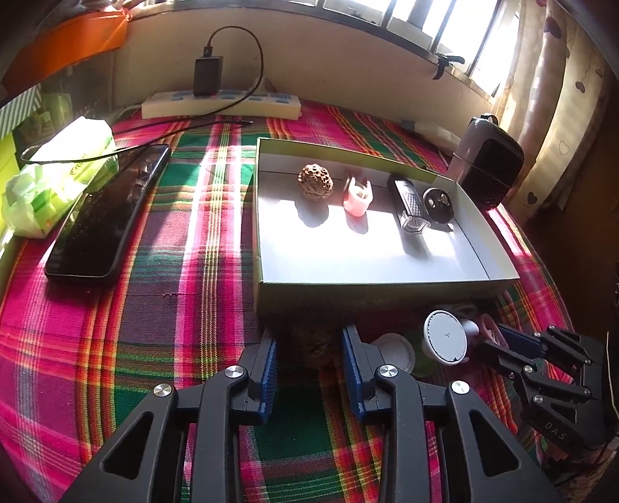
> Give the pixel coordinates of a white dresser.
not in the image
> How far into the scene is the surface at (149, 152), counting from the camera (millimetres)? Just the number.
188
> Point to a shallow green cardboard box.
(349, 290)
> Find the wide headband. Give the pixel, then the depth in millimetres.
no wide headband in view
